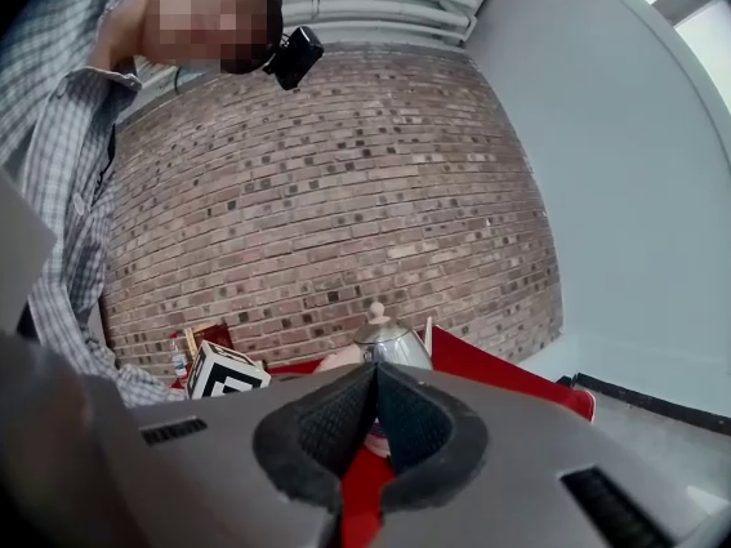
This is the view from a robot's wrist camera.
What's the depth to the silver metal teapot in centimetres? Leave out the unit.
27.5

